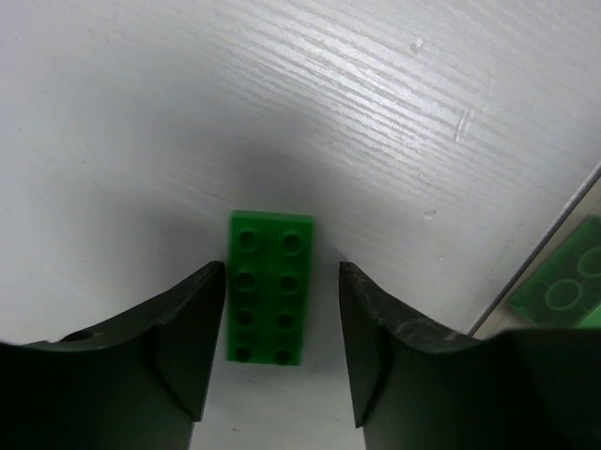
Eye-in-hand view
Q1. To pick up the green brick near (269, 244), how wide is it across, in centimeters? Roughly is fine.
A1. 3 cm.

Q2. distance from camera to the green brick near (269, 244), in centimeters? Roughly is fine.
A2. 14 cm.

